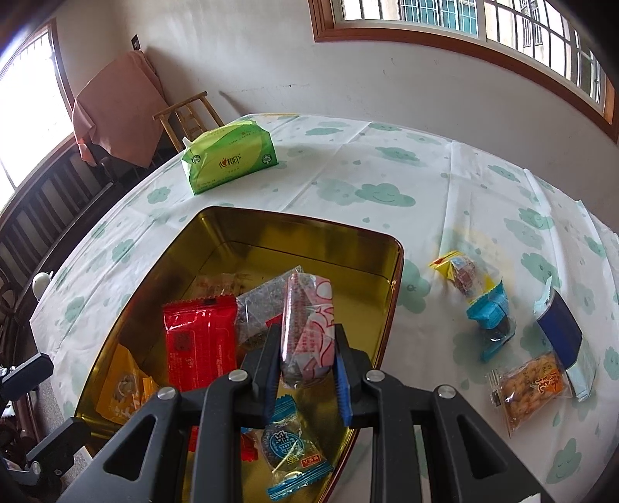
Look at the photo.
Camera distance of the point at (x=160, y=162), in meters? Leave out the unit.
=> 1.849
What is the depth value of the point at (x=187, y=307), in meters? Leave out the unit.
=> 0.149
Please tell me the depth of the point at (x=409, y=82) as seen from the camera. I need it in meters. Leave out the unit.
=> 0.717
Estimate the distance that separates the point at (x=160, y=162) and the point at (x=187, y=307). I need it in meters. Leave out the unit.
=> 2.402
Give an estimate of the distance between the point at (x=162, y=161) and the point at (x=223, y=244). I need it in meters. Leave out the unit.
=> 2.339
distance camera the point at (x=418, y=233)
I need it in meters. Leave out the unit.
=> 0.214
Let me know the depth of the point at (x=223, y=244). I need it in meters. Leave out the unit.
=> 0.226
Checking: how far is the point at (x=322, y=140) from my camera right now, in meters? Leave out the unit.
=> 0.368
